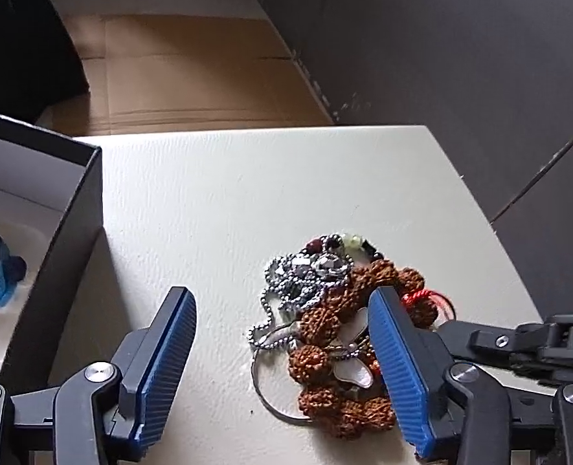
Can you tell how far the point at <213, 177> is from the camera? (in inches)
approx. 9.1 in
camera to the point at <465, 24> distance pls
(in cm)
approx. 60.6 cm
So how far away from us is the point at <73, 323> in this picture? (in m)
approx. 0.161 m
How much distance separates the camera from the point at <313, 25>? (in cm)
approx. 102.3 cm
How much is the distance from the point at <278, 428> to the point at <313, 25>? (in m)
approx. 1.093 m
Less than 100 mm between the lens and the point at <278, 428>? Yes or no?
no
